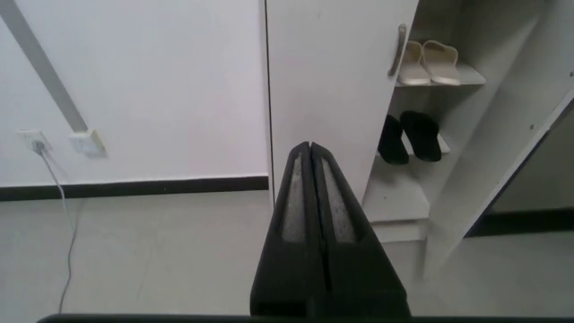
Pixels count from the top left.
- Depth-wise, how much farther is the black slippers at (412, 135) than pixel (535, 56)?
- About 0.260 m.
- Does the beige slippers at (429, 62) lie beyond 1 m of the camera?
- No.
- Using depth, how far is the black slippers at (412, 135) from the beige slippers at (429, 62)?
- About 0.194 m.
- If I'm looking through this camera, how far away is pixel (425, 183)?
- About 0.822 m.
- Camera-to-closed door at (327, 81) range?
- About 0.472 m.
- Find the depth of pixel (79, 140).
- About 0.794 m.
